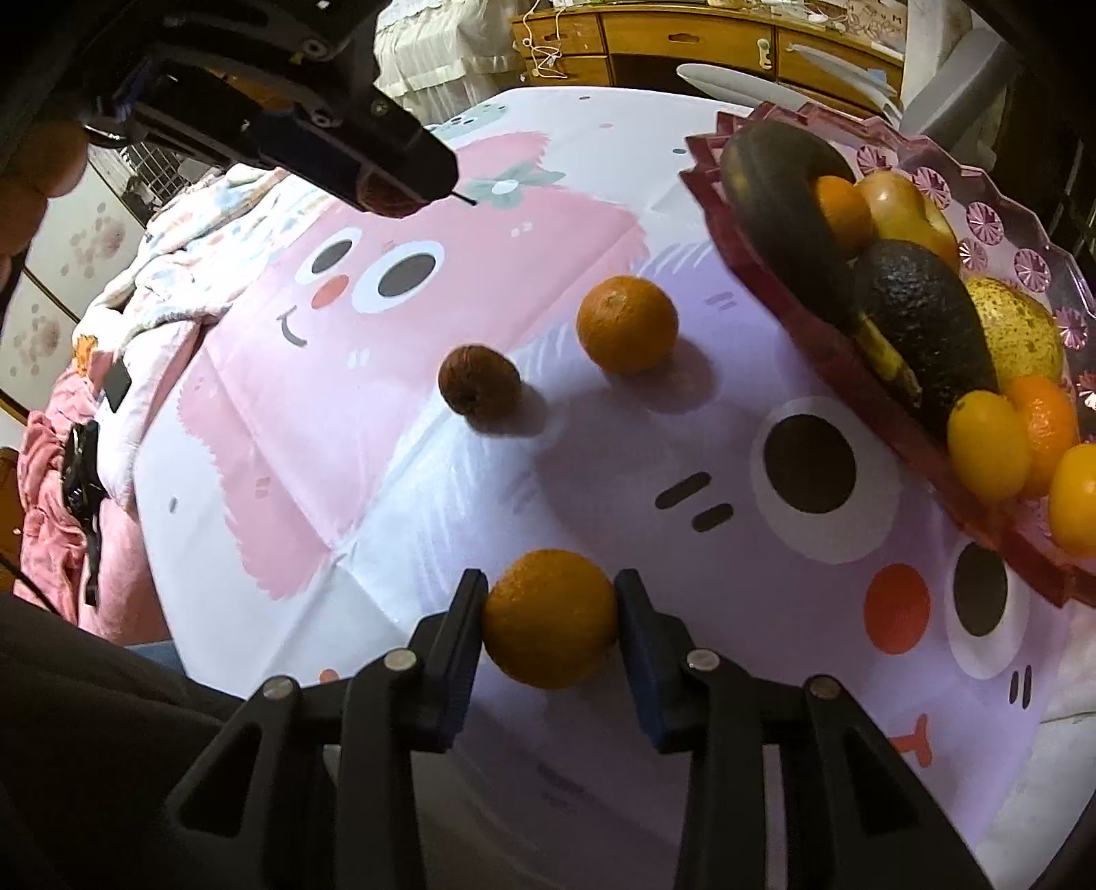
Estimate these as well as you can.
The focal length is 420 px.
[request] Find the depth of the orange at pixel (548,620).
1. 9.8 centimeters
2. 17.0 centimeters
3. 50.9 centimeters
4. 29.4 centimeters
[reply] 1
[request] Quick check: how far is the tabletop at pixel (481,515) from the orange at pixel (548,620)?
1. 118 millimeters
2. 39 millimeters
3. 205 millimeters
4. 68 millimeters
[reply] 4
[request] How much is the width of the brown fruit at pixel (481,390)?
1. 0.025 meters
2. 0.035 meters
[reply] 2
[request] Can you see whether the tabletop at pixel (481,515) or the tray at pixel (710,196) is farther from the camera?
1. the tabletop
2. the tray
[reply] 1
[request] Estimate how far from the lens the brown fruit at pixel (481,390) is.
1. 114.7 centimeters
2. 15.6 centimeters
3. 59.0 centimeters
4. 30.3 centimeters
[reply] 2
